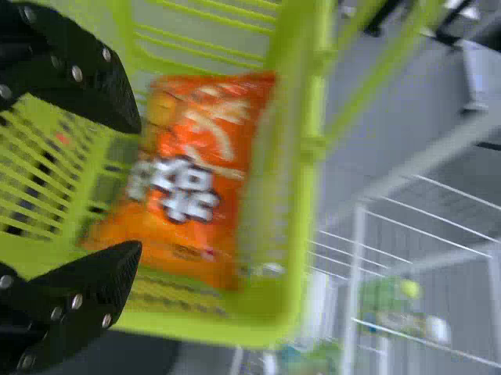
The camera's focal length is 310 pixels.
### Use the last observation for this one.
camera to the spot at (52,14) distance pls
Approx. 3.1 in

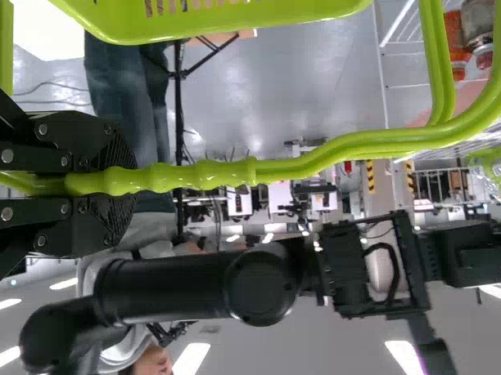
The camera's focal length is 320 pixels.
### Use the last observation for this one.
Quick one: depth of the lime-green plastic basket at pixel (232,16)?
Approx. 13.6 in

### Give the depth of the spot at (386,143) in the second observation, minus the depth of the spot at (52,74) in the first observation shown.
3.8 in

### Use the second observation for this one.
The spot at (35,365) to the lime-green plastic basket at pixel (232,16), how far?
Approx. 18.5 in

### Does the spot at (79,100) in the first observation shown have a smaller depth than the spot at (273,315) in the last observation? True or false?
True

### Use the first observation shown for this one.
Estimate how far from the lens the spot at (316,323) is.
Approx. 26.9 in

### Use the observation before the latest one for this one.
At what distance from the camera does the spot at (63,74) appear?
Approx. 3.2 in

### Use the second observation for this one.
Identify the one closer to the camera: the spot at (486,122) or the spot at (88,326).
The spot at (486,122)

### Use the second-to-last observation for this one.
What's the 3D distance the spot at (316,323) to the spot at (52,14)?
Approx. 28.6 in

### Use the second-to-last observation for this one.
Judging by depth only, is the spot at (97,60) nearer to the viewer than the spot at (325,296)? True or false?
True

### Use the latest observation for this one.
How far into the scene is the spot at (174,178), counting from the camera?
Approx. 6.2 in

